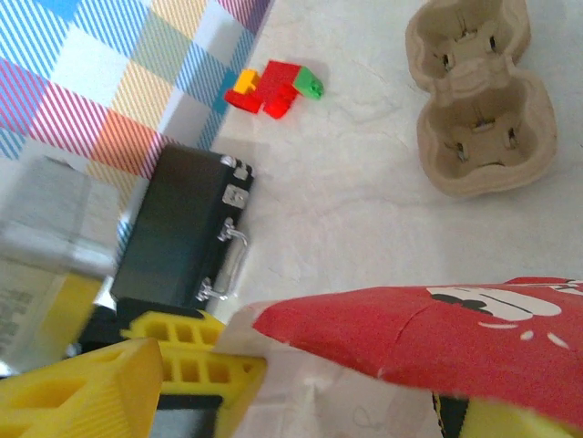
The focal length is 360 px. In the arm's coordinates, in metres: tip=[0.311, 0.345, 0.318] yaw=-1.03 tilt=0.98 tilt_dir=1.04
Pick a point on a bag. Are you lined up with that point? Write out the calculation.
Bag: at (428, 338)
Spot straight below the gripper: (487, 350)
Gap right in the picture ≈ 0.033 m, after correcting for the viewing angle (in raw pixels, the point is left of the landing spot)
Gap up in the picture ≈ 0.003 m
Picture right, in the arm's axes = (cos(yaw), sin(yaw)) = (cos(-1.03), sin(-1.03)) = (0.515, -0.857)
Picture up, in the arm's axes = (-sin(yaw), cos(yaw)) = (0.857, 0.515)
Move = gap right × picture right + gap up × picture up = 0.033 × (0.515, -0.857) + 0.003 × (0.857, 0.515) = (0.020, -0.027) m
Goal = tip + move = (0.311, 0.345) + (0.020, -0.027) = (0.331, 0.318) m
Length of the move = √(0.020² + (-0.027)²) = 0.034 m
Lined up (within 0.02 m)? 0.034 ≥ 0.02, so no
